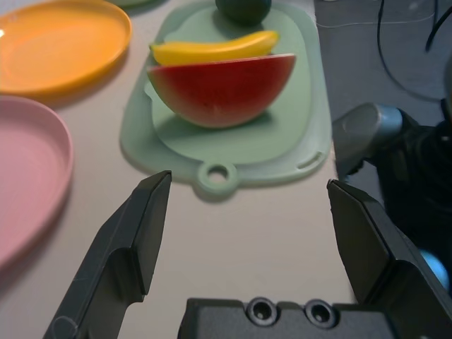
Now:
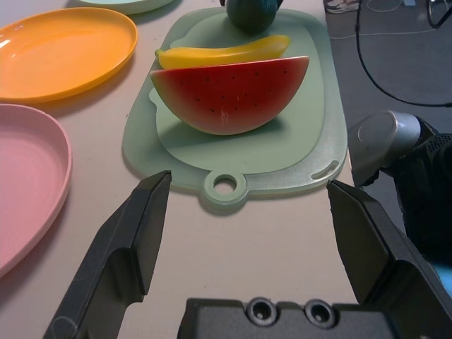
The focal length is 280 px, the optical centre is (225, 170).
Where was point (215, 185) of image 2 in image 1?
[208, 175]
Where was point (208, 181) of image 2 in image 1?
[202, 171]
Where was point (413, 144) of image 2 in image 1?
[394, 135]
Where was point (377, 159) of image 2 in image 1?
[361, 150]
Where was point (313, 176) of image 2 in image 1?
[298, 166]
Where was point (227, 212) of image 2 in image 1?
[219, 200]
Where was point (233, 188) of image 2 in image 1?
[225, 178]
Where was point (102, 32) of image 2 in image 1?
[95, 23]
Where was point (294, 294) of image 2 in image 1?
[280, 271]
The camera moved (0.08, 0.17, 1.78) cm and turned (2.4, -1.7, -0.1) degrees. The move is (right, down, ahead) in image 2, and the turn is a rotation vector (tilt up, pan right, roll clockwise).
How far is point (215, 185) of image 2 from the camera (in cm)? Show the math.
Same point in image 1: (208, 175)
Lens distortion: small
With the camera's turn undone = (208, 175) rotated by (-2.4, 1.7, 0.1) degrees = (216, 187)
Shift in y = 187 - 185 = 2 px, too small to triangulate
Depth ≈ 22.0 cm
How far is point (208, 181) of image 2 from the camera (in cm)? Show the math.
Same point in image 1: (202, 171)
Lens distortion: small
With the camera's turn undone = (202, 171) rotated by (-2.4, 1.7, 0.1) degrees = (210, 183)
Shift in x = 210 - 208 = 2 px, too small to triangulate
Depth ≈ 21.6 cm
